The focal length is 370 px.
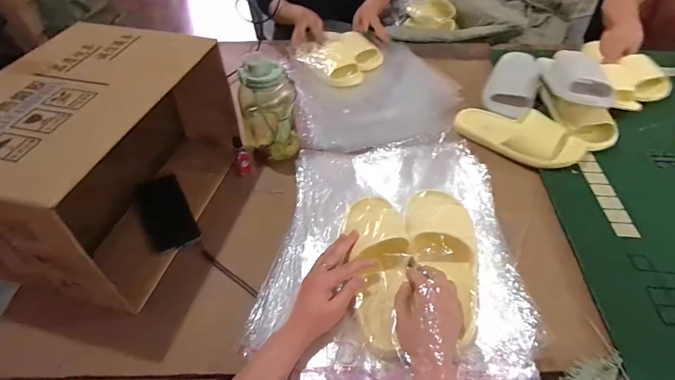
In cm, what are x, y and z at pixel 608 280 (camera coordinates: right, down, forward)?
(43.2, 14.4, 59.3)

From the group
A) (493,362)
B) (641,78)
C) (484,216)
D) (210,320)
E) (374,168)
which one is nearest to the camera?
(493,362)

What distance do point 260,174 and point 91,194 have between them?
12.34 inches

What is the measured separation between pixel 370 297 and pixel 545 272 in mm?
297

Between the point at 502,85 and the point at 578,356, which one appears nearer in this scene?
the point at 578,356

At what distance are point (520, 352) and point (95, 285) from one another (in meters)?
0.607

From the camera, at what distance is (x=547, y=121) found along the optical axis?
751 millimetres

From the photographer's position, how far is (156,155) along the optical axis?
0.783 metres

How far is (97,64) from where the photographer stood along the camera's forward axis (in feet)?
1.962

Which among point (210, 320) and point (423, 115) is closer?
point (210, 320)

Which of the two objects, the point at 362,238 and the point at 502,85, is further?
the point at 502,85

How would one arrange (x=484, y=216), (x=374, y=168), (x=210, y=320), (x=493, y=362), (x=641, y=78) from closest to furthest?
(x=493, y=362) → (x=210, y=320) → (x=484, y=216) → (x=374, y=168) → (x=641, y=78)

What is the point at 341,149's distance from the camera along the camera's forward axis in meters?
0.807

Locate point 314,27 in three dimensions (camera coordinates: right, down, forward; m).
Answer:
(-0.066, -0.457, 1.049)

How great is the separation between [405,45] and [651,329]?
2.782ft

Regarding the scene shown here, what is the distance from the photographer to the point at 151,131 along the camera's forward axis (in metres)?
0.734

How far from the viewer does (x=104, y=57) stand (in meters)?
0.599

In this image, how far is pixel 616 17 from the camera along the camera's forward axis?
1.029 m

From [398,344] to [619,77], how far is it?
31.62 inches

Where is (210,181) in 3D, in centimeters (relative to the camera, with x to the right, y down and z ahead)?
(-24.8, -1.7, 72.6)

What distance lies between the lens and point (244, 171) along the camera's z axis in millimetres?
749

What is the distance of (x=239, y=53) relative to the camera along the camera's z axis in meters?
1.143

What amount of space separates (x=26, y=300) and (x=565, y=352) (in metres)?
0.771
